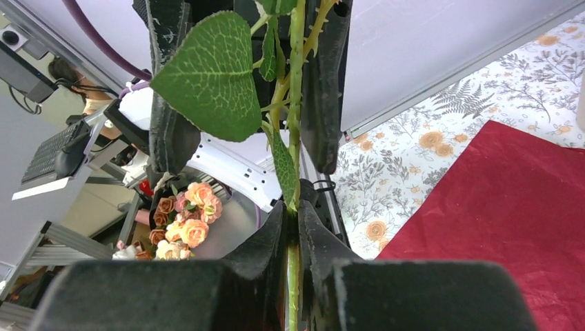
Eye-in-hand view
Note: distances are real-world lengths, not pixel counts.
> How far is point 161,248 to point 427,23?
About 85.7 cm.
> What's the camera's distance to point 527,181?
About 44.2 cm.
> Determine the distance from point 528,157 to point 446,148.
About 13.5 cm.
> Tell me the distance from the camera to point 347,117.
About 81.5 cm.
> How far is point 528,157 from where the picture was taken?
About 45.6 cm.
